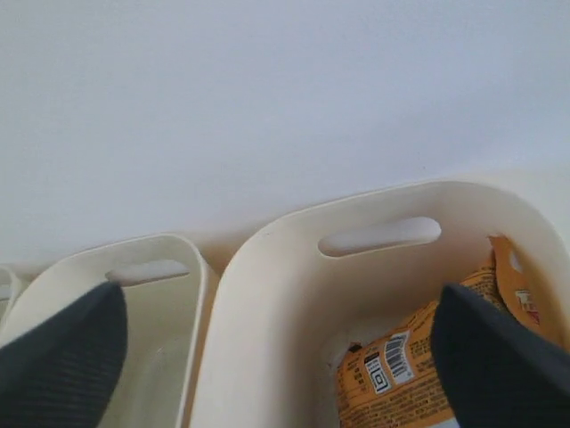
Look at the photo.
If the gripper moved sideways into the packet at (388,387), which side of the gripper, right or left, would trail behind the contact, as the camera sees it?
left
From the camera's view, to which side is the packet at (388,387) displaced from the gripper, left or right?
right
